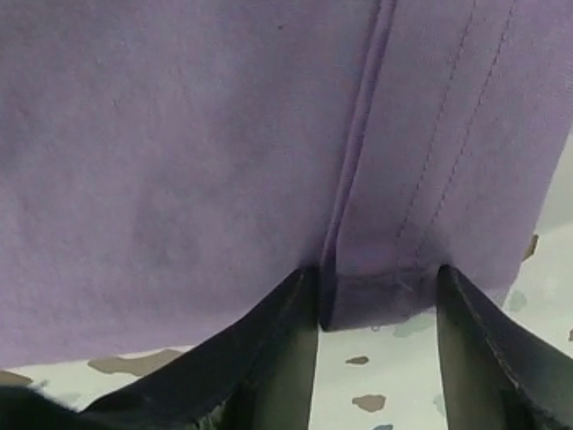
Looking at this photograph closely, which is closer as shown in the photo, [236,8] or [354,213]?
[236,8]

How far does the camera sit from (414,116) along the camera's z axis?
0.401 ft

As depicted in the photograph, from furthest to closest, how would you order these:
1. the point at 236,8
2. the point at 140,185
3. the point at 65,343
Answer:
the point at 65,343 > the point at 140,185 > the point at 236,8

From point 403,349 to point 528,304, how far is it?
3.6cm

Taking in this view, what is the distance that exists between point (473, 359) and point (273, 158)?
0.058 m

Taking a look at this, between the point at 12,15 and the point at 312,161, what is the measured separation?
5.8cm

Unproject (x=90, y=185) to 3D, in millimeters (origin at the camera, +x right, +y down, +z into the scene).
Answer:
(-38, -6, 130)

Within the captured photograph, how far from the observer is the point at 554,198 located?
0.143 m

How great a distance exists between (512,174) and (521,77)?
2.4 centimetres

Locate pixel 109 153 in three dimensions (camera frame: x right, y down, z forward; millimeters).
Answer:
(-33, -12, 126)

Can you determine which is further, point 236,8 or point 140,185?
point 140,185

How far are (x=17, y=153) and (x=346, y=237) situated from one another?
66 millimetres

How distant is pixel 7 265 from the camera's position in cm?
14.0

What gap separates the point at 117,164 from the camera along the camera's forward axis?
0.420ft

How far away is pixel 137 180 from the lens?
5.14 inches

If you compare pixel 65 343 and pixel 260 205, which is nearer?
pixel 260 205

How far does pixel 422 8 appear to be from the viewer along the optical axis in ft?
0.357

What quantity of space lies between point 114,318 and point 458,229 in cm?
8.1

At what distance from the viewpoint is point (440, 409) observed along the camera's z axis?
7.72 inches

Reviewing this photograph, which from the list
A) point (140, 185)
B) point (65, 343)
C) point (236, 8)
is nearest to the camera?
point (236, 8)

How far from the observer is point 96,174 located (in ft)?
0.423

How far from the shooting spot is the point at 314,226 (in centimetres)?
14.1

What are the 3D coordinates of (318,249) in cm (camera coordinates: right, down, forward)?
(0.8, 0.8, 14.5)
